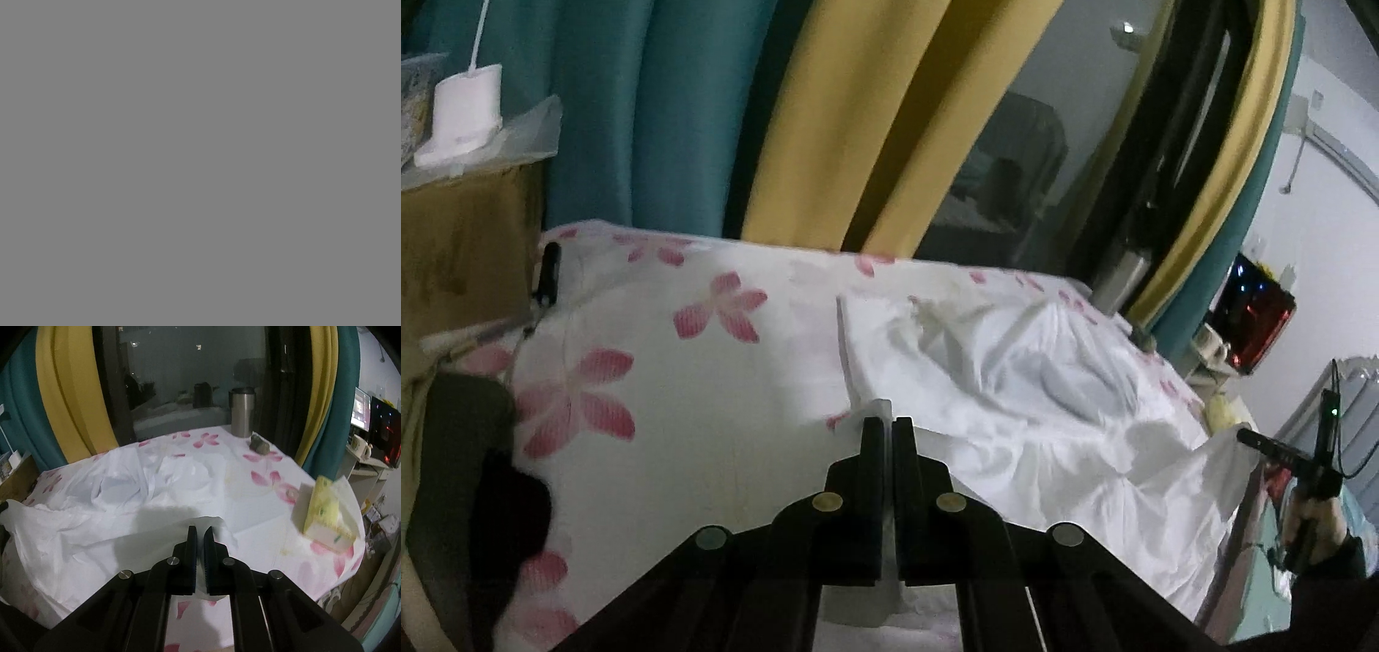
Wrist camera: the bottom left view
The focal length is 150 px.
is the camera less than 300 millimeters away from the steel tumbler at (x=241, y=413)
No.
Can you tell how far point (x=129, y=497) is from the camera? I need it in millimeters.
Approximately 273 millimeters.
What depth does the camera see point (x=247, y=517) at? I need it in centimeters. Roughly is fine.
Maybe 24 centimeters.
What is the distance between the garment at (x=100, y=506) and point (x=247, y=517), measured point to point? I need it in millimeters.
Just about 278 millimeters.
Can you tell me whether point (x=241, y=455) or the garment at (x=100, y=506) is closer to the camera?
The garment at (x=100, y=506) is closer to the camera.
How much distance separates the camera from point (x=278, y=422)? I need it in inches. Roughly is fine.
About 29 inches from the camera.
